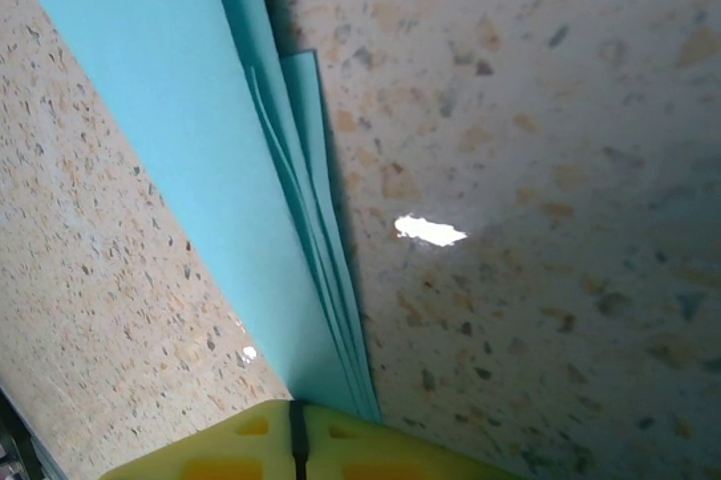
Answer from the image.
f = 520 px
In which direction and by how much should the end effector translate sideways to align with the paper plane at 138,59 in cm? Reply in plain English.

2.6 cm left, more or less.

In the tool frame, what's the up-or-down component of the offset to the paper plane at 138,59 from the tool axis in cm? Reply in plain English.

Shift 6.1 cm up to line up.

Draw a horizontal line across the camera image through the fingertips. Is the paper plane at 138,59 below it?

No.

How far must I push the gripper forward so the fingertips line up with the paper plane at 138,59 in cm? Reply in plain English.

About 1.5 cm, forward only.

